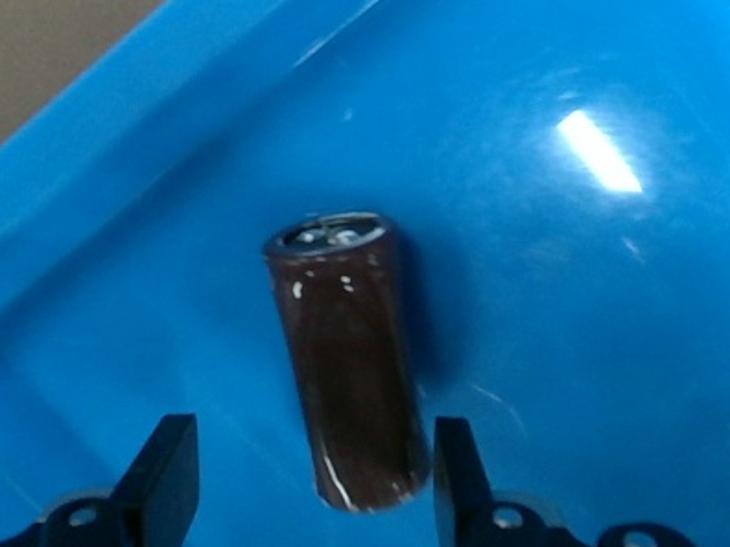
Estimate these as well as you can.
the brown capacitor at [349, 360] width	2.4 centimeters
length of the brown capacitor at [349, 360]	6.5 centimeters
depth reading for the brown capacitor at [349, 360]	14.5 centimeters
